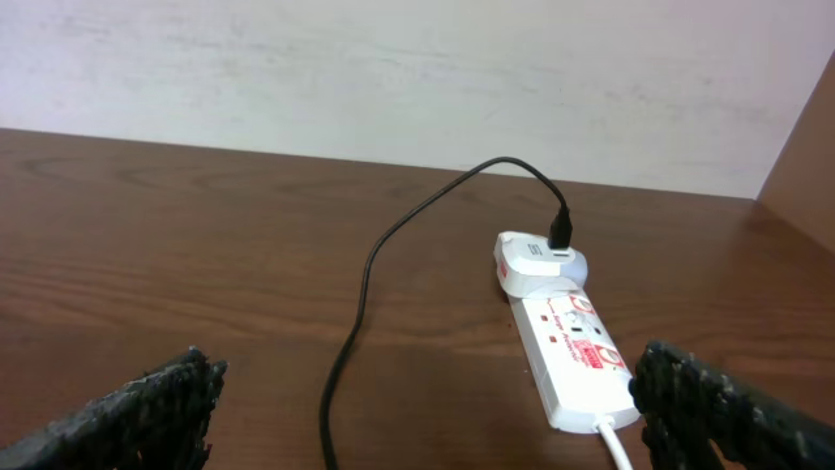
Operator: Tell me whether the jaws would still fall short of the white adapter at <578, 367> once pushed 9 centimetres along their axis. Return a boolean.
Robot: true
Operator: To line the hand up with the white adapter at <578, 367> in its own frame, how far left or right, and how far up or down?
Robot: right by 11.2 centimetres and down by 13.2 centimetres
